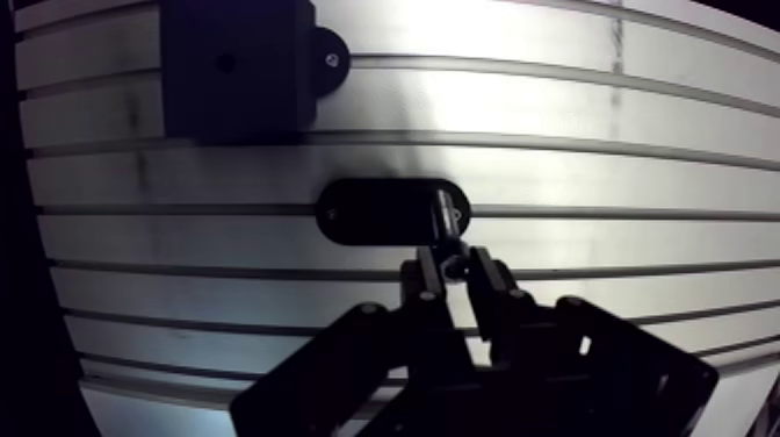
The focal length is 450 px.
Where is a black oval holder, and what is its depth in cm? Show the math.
Position in the image: (372, 212)
Opposite edges: (315, 212), (470, 212)
Size in pixels = 470 − 315 = 155 px
Actual size ≈ 10.4 cm
Depth = focal length × actual size ÷ size in pixels = 450 × 10.4 ÷ 155 = 30.2 cm
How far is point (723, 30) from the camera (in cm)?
25.1
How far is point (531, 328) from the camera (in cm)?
11.1
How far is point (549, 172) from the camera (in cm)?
29.5
